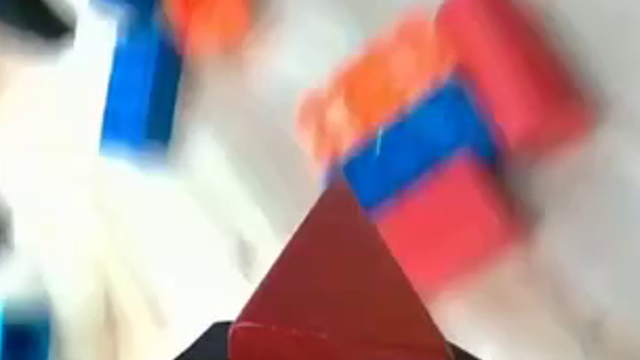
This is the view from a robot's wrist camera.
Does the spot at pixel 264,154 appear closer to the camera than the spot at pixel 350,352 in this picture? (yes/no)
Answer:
No
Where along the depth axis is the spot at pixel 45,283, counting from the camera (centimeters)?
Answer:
37.9 cm
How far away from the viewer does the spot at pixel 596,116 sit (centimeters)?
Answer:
24.4 cm
